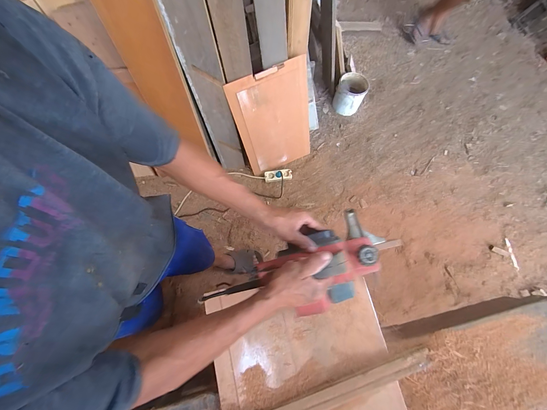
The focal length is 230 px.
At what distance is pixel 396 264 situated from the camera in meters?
1.234

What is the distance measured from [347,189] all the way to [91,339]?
1308mm

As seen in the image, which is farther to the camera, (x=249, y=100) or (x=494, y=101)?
(x=494, y=101)

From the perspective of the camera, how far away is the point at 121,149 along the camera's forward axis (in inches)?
12.45

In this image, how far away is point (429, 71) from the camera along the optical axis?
1.683 metres

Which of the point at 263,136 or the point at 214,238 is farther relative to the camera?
the point at 214,238

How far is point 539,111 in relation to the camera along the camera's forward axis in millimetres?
1514

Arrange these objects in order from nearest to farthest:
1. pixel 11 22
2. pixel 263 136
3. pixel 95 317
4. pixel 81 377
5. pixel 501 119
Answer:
pixel 11 22 → pixel 81 377 → pixel 95 317 → pixel 263 136 → pixel 501 119

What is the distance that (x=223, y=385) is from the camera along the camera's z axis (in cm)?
50.3

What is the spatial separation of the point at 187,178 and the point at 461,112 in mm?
1895

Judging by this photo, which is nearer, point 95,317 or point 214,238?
point 95,317

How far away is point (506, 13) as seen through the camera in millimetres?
1806

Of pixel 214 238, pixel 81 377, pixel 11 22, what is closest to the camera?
pixel 11 22

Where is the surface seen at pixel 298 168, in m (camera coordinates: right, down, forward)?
(0.149, -0.224, 1.408)

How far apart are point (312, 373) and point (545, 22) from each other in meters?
2.788

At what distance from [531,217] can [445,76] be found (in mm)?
1093

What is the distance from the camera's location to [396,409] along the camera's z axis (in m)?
0.473

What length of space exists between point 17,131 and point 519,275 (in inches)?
73.76

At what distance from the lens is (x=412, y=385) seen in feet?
1.567

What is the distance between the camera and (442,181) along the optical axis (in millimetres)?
1382

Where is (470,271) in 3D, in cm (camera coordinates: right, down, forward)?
(103.5, 34.9, 122.4)

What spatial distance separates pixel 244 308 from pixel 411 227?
4.052 ft

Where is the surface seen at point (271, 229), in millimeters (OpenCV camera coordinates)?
(-4, 48, 455)
